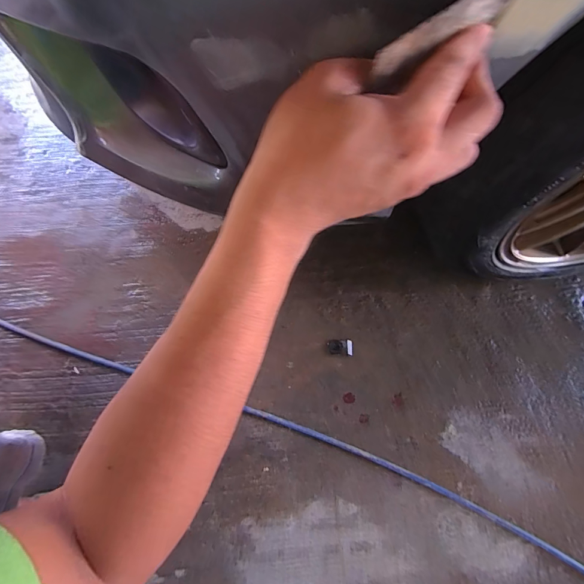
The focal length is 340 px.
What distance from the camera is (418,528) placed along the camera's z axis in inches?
19.67

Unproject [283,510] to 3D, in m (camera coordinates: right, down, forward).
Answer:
(-0.013, 0.326, 0.503)

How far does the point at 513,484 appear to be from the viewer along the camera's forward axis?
524 millimetres

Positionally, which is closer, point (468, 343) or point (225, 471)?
point (225, 471)

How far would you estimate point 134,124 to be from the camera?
0.390 m

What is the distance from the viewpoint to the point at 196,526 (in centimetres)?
49.4

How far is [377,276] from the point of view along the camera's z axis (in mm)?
635

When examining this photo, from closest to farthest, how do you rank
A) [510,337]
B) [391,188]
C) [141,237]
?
[391,188] → [510,337] → [141,237]

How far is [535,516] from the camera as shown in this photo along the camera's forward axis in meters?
0.508

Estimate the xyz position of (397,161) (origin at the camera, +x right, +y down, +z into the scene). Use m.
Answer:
(0.050, -0.062, 0.161)

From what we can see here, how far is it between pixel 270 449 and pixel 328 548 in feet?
0.513

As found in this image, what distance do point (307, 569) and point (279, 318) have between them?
1.214 feet

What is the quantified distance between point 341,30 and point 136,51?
5.99 inches

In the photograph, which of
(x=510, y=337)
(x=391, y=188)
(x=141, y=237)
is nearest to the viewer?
(x=391, y=188)

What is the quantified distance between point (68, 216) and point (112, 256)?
14.4cm

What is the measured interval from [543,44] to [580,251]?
50.6 cm

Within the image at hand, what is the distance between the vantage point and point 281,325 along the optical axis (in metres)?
0.598

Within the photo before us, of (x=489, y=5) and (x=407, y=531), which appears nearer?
(x=489, y=5)

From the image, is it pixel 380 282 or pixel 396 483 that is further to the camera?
pixel 380 282

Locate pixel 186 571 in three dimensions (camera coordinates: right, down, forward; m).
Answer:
(-0.150, 0.396, 0.479)

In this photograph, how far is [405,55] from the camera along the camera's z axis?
169mm

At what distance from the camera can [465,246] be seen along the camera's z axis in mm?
450

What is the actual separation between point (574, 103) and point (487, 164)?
0.073m
